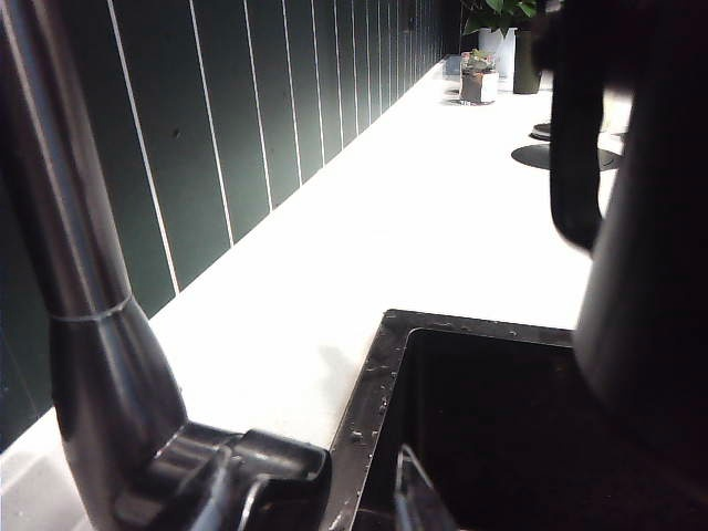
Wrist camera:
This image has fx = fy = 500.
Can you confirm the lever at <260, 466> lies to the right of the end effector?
no
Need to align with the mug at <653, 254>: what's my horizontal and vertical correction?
right by 6.3cm / up by 3.5cm
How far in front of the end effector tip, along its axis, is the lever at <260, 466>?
roughly 4.6cm
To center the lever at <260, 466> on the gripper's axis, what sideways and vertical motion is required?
left by 2.4cm / down by 5.6cm
